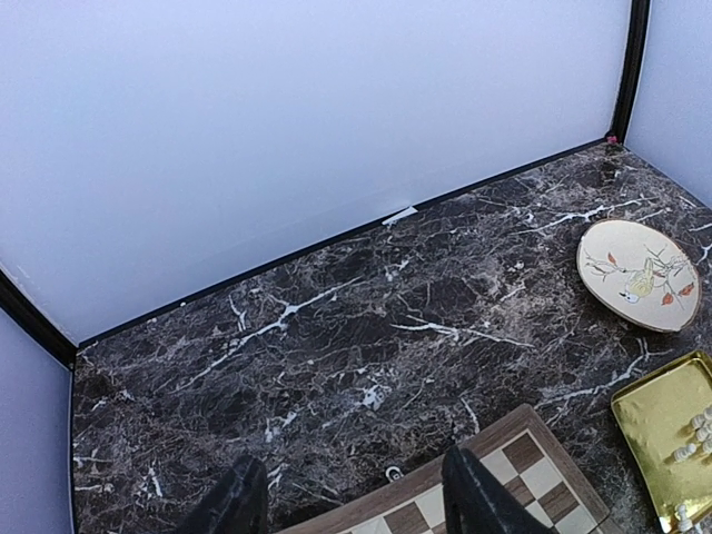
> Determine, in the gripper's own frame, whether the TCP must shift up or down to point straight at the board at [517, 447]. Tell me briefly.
Move the gripper down.
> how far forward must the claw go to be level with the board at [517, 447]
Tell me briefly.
Around 14.7 cm forward.
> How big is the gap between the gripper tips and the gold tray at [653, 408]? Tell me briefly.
About 40.7 cm from the gold tray.
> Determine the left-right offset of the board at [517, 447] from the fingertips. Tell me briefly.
Approximately 15.4 cm right.
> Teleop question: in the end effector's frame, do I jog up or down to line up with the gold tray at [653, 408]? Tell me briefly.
Shift down.
